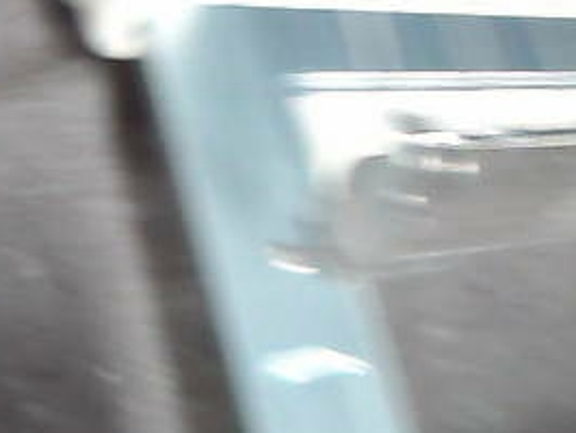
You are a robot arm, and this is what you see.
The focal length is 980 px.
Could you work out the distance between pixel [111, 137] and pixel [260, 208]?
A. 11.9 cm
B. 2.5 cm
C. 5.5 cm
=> C
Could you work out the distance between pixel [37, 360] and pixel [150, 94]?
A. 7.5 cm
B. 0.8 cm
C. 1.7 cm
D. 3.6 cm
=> A
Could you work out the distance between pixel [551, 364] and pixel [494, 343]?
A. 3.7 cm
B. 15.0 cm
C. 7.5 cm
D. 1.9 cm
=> D
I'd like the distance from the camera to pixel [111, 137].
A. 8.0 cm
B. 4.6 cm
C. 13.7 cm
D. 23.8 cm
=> D
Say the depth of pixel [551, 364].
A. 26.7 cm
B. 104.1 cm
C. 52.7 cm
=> A
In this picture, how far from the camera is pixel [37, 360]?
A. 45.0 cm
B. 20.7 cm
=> B
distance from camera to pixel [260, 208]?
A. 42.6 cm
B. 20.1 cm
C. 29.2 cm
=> B
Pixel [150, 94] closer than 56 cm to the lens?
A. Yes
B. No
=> A
